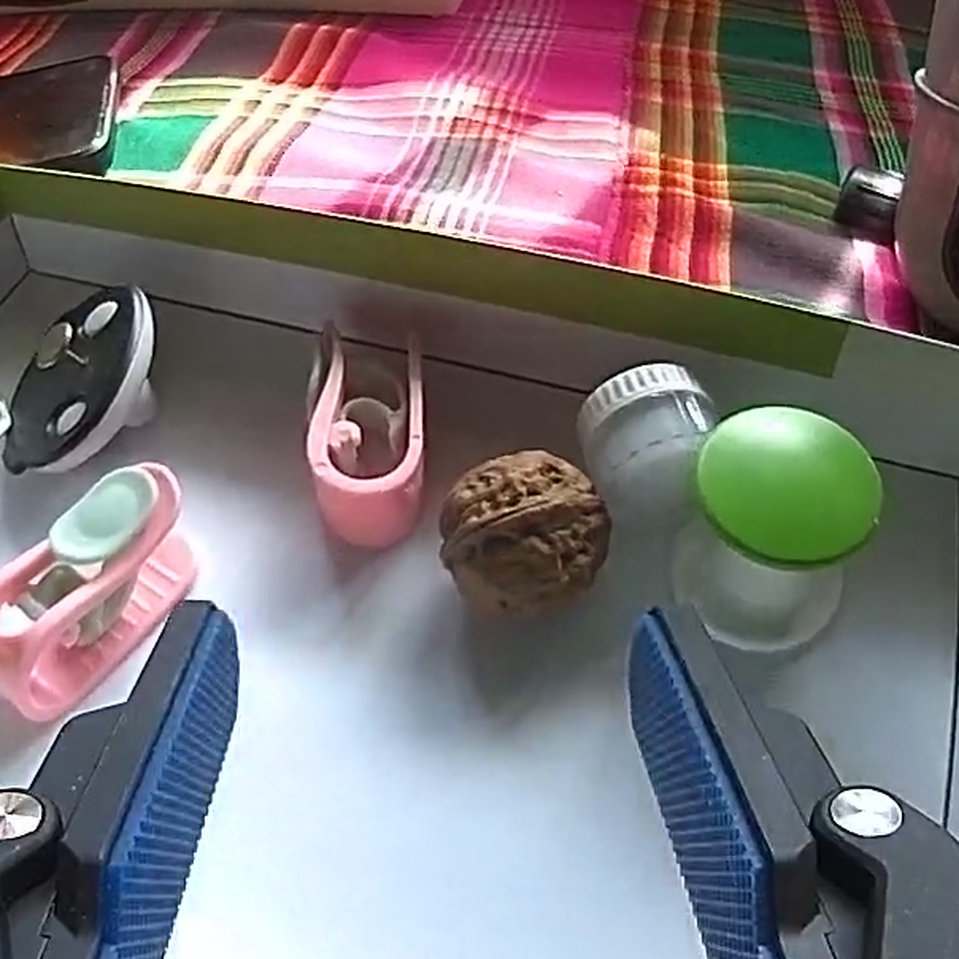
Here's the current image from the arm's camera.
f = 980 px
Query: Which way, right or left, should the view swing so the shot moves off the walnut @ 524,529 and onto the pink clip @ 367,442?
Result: left
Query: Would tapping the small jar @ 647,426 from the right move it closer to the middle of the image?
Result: yes
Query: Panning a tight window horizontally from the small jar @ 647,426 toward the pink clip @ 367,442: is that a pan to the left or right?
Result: left
